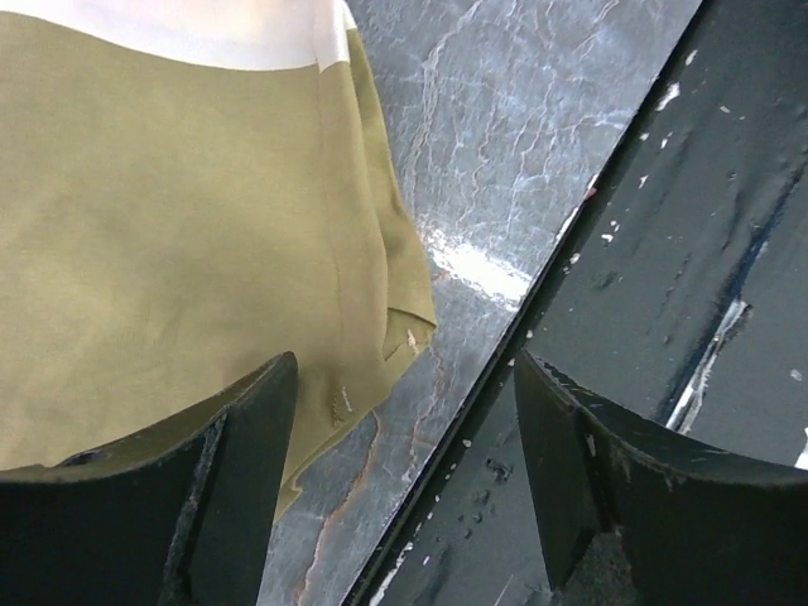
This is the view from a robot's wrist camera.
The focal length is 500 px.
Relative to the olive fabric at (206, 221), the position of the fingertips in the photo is lower.
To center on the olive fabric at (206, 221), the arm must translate left.
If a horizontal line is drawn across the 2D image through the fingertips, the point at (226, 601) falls below it.
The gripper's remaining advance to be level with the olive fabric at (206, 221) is 0.04 m.
